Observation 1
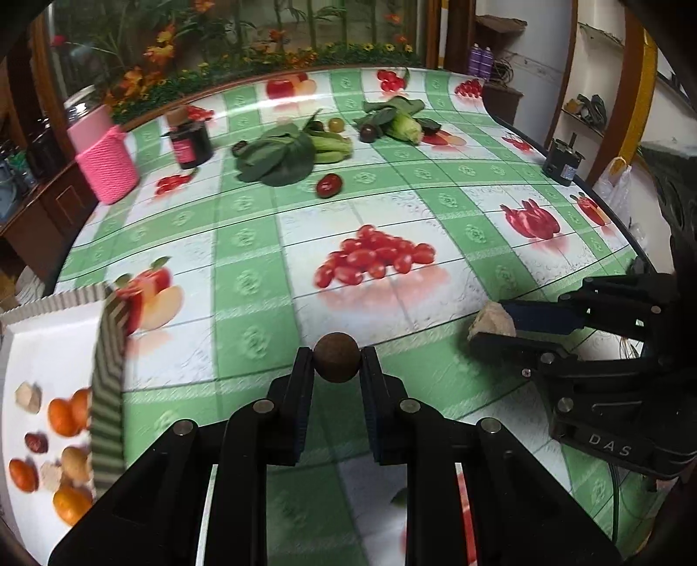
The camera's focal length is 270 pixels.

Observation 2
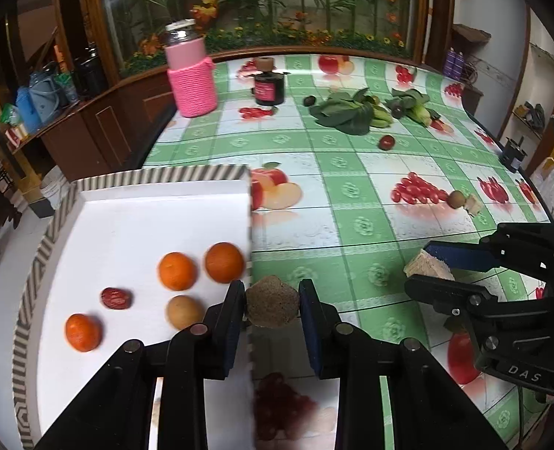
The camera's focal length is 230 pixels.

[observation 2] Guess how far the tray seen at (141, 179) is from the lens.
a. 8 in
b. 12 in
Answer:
a
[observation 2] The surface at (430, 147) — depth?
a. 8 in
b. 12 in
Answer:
b
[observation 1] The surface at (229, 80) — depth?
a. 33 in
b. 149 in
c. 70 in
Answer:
a
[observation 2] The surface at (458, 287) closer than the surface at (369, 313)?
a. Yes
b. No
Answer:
a
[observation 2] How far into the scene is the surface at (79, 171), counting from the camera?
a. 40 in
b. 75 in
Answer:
a
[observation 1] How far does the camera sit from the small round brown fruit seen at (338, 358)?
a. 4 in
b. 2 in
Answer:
a
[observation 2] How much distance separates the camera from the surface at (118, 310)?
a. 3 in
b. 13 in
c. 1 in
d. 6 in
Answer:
d
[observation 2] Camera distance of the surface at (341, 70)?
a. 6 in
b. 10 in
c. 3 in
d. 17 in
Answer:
d
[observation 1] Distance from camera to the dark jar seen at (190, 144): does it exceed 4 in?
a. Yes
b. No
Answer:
a
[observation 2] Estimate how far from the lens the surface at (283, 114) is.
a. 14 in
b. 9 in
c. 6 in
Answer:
a
